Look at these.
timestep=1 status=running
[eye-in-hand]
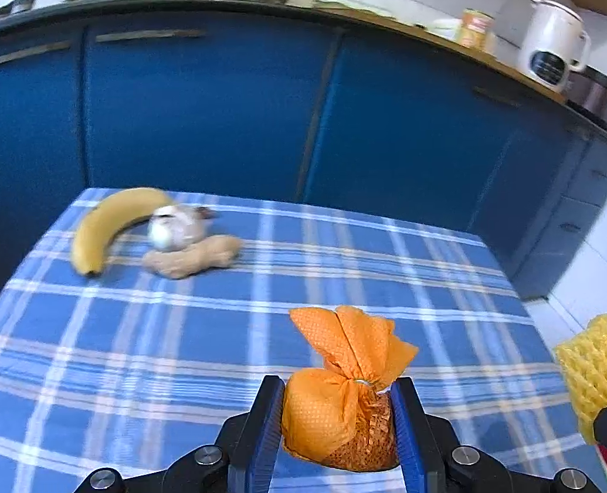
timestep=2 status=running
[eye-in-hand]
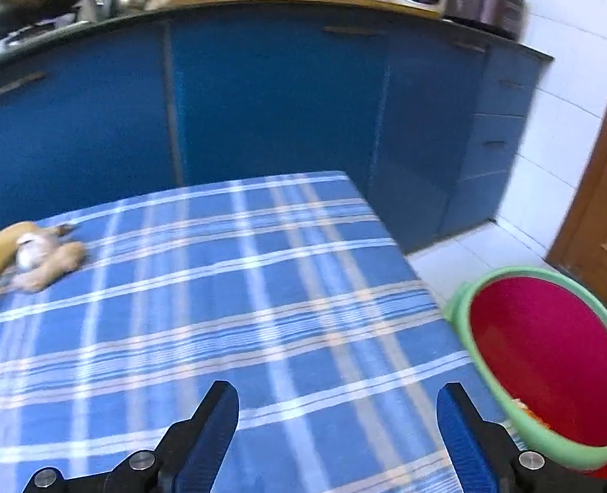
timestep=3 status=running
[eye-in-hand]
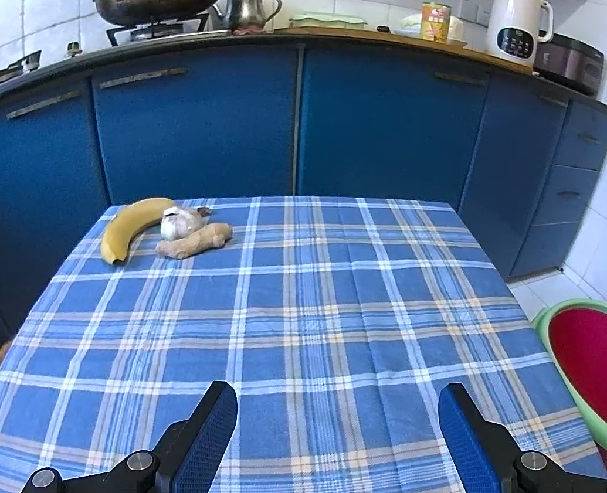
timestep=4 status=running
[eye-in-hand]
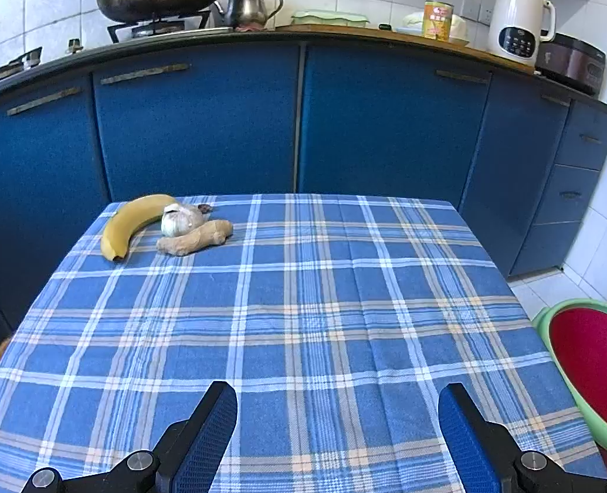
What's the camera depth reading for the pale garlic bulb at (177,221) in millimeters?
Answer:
421
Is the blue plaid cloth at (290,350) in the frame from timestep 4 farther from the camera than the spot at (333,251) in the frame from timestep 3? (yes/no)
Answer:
No
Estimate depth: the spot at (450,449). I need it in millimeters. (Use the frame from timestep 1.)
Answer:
74
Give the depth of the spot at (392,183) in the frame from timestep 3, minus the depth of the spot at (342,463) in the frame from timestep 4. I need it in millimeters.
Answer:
612
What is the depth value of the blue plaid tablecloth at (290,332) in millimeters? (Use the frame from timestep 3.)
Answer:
314
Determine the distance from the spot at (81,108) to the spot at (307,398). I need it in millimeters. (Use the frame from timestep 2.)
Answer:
560
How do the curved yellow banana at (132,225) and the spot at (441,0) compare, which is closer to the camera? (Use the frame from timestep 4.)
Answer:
curved yellow banana at (132,225)
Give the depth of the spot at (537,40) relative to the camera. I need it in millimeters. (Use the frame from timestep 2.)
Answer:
984
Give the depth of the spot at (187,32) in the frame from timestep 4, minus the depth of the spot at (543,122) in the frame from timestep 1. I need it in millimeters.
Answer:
-185
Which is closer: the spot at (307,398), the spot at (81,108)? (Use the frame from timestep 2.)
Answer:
spot at (307,398)
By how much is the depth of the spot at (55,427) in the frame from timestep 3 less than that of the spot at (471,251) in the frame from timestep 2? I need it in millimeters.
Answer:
1060
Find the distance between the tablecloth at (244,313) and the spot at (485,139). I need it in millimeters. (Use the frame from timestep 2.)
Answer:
1113
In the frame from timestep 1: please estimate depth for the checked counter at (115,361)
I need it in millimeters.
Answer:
228
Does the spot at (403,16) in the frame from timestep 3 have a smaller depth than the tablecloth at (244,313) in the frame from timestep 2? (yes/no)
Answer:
No
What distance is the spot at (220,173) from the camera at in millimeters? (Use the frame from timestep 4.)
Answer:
687
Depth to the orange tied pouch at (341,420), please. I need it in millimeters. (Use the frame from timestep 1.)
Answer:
102
